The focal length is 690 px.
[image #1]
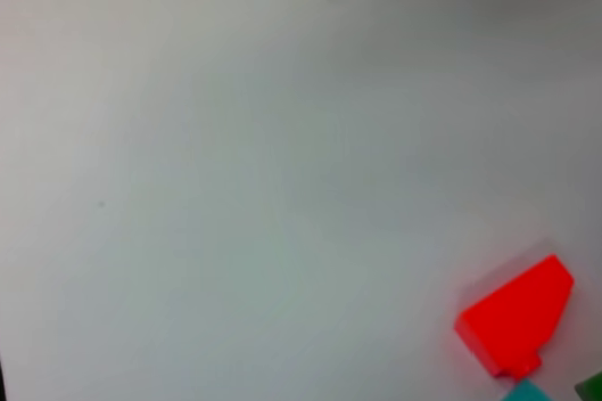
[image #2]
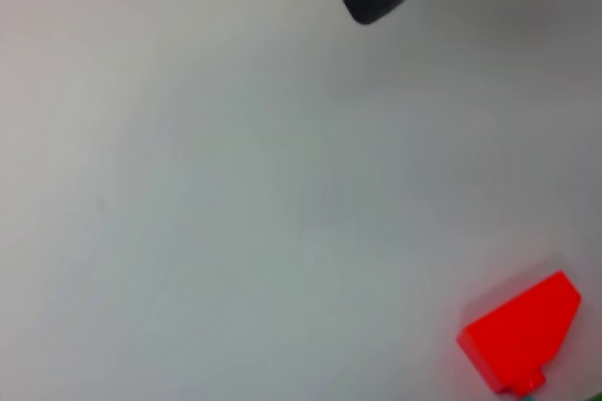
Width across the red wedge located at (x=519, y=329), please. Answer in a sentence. Edge to edge, the red wedge located at (x=519, y=329) spans 1.8 cm.
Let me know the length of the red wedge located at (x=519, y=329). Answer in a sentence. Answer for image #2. The actual length of the red wedge located at (x=519, y=329) is close to 3.0 cm.
